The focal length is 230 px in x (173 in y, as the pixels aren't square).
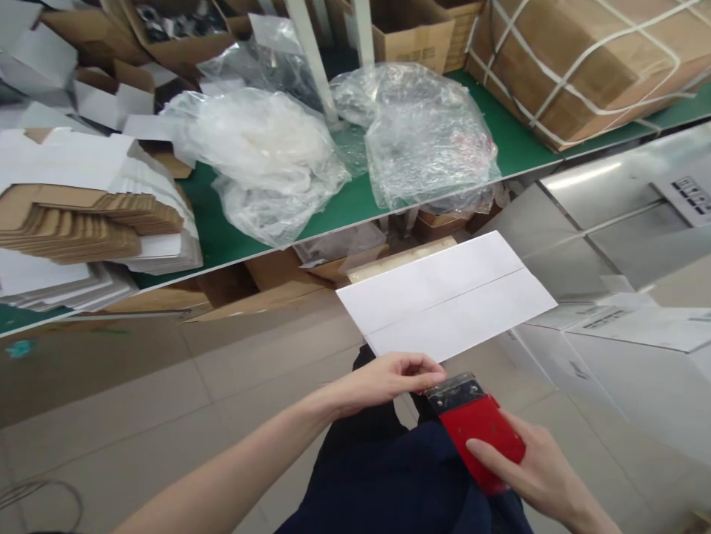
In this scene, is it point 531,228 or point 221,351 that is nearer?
point 531,228

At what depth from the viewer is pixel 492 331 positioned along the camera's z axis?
18.02 inches

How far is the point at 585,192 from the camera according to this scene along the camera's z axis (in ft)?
1.929

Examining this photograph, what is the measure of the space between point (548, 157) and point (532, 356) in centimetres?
105.0

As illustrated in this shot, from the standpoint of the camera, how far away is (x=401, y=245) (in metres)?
1.462

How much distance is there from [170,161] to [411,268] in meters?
0.698

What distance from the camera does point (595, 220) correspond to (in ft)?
1.848

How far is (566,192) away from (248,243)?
98.4cm

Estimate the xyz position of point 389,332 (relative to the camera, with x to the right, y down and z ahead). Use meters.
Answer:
(0.075, 0.180, 0.482)

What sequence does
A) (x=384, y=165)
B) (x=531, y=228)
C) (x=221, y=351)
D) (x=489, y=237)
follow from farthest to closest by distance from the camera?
(x=221, y=351) → (x=531, y=228) → (x=384, y=165) → (x=489, y=237)

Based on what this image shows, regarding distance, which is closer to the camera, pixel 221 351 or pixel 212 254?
pixel 212 254

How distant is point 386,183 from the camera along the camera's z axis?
2.037ft

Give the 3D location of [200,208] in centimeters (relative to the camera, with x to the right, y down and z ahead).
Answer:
(-38.7, -20.5, 73.0)

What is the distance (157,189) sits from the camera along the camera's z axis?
546 mm

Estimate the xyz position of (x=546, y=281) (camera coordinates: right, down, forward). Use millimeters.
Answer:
(790, 78, 805)

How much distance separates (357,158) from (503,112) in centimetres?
57.0

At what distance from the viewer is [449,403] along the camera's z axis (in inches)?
10.35

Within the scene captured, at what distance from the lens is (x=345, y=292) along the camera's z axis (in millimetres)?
524

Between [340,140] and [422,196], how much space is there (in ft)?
1.076

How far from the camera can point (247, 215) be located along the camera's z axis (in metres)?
0.578

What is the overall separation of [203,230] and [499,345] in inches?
51.35

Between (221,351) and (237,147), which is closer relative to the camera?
(237,147)

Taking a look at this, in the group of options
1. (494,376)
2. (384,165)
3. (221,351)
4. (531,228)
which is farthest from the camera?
(221,351)
